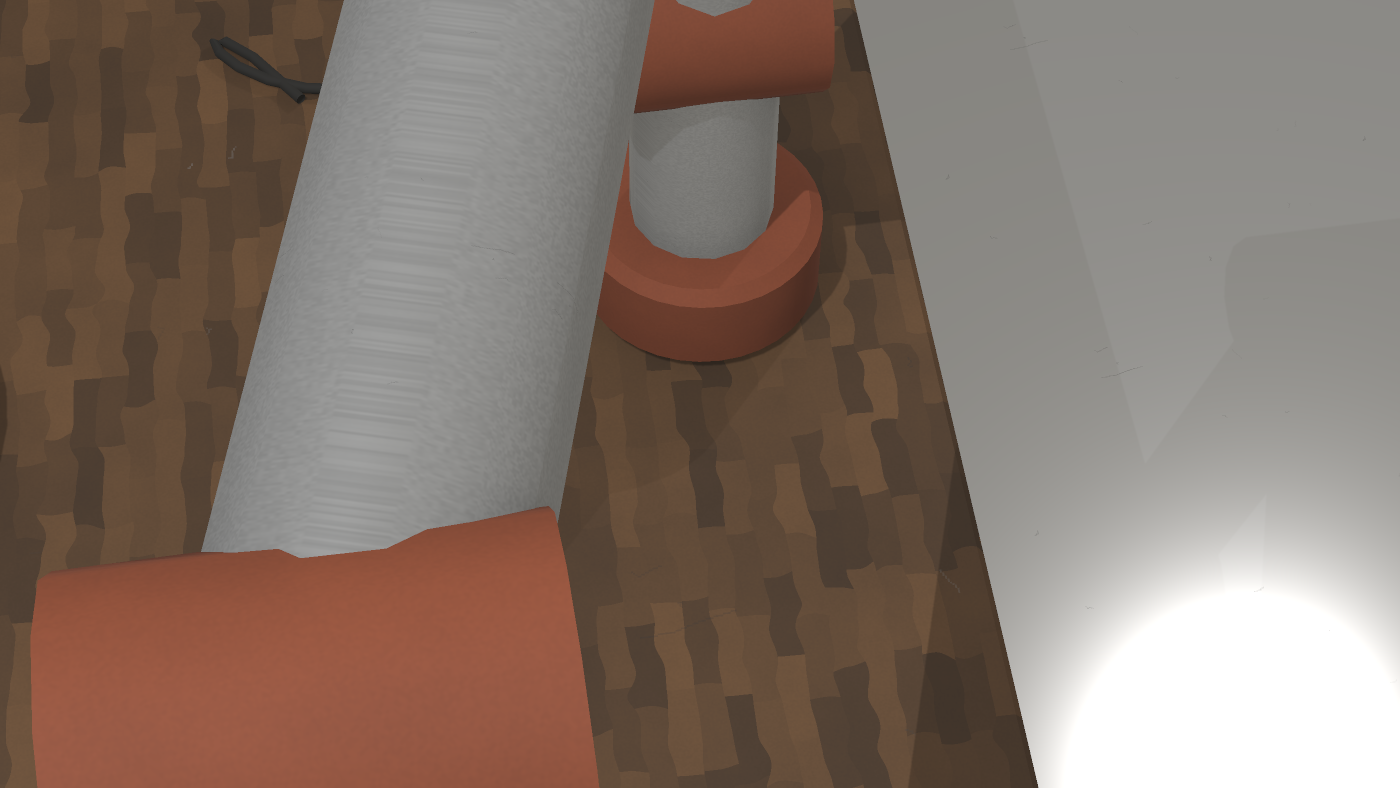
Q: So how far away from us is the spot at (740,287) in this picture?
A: 0.800 m
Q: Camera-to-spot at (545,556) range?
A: 0.314 m
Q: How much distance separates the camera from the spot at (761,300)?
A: 0.804 m
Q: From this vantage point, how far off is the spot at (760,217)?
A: 0.805 m
